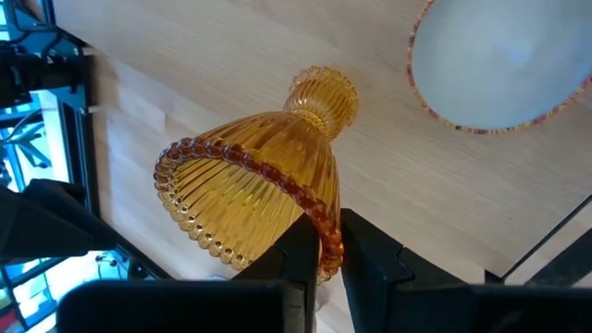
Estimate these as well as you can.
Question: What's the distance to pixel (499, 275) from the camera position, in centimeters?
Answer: 16 centimeters.

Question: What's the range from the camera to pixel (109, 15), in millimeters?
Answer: Close to 236 millimeters.

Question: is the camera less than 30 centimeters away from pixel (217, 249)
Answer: yes

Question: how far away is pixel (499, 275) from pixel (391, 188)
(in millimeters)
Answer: The distance is about 75 millimeters.

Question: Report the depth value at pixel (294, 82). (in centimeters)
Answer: Somewhere near 18 centimeters.

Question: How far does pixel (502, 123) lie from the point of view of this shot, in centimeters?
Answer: The depth is 11 centimeters.

